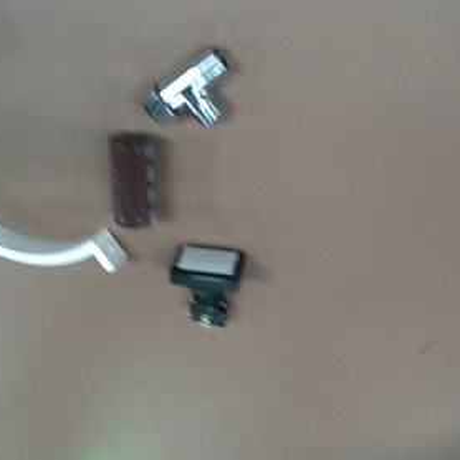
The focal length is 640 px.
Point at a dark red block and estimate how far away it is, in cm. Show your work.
Position in the image: (136, 179)
Opposite edges: (134, 134), (134, 229)
Span in the image = 229 − 134 = 95 px
True span ≈ 6.5 cm
Distance = focal length × true span / span in the image = 640 × 6.5 / 95 = 43.8 cm
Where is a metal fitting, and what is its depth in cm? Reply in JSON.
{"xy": [192, 90], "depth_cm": 40.1}
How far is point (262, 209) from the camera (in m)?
0.457
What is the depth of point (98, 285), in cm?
50.2
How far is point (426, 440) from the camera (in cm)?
54.7
